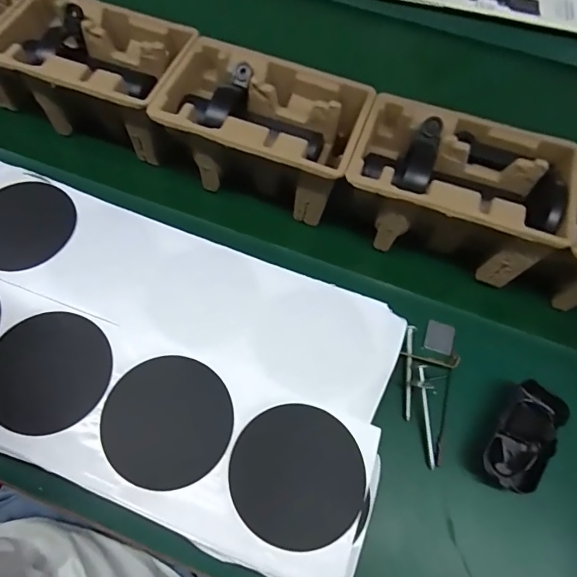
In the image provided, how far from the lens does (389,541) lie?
0.381 metres

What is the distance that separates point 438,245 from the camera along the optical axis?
1.749 ft

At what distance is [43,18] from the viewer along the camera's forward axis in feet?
1.744

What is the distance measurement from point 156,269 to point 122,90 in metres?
0.247

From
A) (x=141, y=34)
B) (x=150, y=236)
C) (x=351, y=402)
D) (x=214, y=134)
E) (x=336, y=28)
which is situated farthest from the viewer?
(x=336, y=28)

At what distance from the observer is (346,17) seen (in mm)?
788

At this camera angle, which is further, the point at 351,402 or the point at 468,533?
the point at 468,533

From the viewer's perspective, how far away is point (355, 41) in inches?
32.77

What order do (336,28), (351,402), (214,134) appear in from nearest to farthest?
(351,402) < (214,134) < (336,28)

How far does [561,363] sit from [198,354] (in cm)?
39.1

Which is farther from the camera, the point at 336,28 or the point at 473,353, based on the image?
the point at 336,28

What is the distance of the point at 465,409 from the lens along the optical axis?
447 mm

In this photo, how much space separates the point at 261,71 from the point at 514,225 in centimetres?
33.2

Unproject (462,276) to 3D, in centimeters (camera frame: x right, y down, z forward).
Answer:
(21.0, -1.2, 53.8)

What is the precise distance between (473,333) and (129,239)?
1.235 ft

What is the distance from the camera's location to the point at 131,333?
1.067 ft

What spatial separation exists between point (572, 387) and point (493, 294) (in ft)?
0.427

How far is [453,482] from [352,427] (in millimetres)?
169

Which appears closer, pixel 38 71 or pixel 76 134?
pixel 38 71

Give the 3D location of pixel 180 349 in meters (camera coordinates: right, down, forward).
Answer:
(-0.086, 0.048, 0.322)

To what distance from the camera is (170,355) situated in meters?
0.318

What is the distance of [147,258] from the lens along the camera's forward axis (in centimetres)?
36.2

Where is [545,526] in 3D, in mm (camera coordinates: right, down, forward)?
(238, 224, 399)
